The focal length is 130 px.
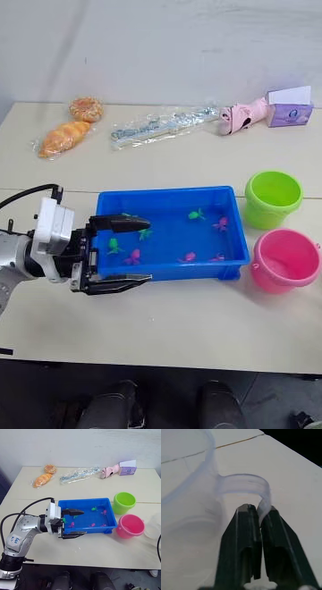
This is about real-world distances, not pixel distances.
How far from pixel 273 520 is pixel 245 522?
0.015m

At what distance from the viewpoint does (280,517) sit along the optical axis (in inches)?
2.72

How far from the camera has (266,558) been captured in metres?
0.066

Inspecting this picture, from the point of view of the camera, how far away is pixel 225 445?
22.2 cm

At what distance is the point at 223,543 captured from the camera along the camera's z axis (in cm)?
6.3

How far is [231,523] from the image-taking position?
6.9cm

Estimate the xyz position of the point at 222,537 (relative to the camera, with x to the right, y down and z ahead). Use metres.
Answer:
(-0.009, 0.014, 0.066)

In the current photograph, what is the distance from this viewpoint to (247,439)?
23.6cm

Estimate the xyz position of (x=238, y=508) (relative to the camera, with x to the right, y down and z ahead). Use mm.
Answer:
(-2, 0, 77)

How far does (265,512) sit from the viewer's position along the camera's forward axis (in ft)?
0.238

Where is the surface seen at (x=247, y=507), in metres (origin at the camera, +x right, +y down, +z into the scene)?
(0.004, -0.001, 0.076)

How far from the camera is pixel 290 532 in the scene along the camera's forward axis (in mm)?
64

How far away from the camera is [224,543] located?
6.3 centimetres
